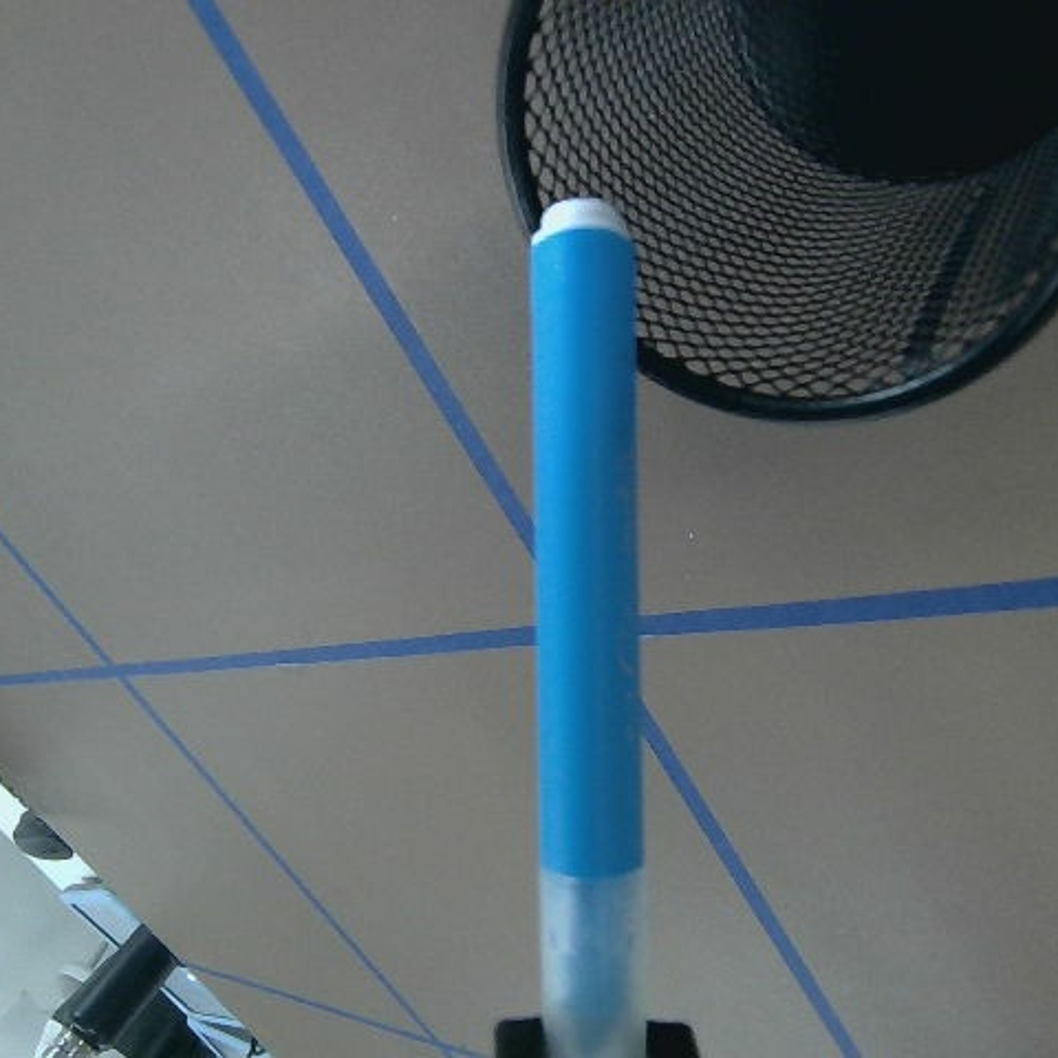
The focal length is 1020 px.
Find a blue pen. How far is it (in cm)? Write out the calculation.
Position in the image: (587, 598)
Opposite edges: (537, 629), (638, 627)
Apparent size = √((638 − 537)² + (629 − 627)²) = 101 px
True size ≈ 1.4 cm
Distance from the camera = focal length × true size ÷ apparent size = 1020 × 1.4 ÷ 101 = 14.1 cm
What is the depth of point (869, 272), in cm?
20.7
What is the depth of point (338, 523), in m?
0.440
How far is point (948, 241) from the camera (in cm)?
20.2
